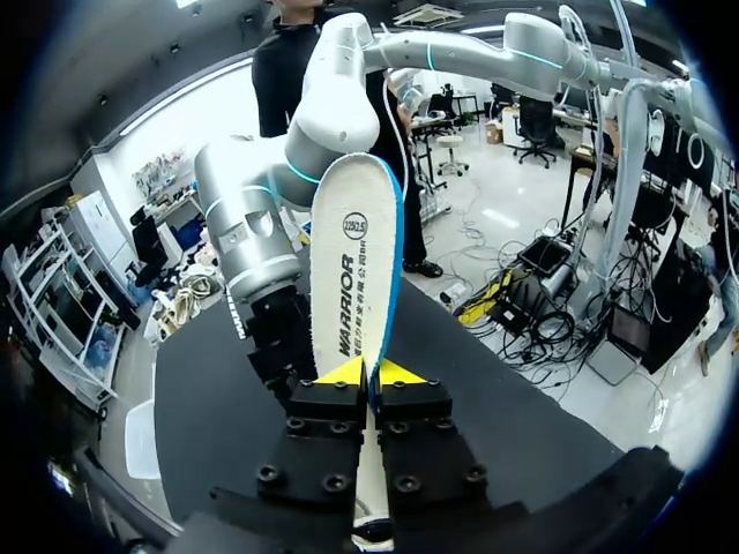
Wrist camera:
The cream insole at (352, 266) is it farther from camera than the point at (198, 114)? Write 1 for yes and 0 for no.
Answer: 0
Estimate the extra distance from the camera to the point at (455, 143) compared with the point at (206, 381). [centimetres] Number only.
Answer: 204.3
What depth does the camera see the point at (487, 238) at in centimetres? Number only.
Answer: 167.7
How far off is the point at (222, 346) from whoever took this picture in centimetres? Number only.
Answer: 45.6
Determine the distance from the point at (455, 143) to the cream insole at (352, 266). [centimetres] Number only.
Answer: 291.8
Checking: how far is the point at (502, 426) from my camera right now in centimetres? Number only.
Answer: 23.5
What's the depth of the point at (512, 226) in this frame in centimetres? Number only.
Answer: 171.3
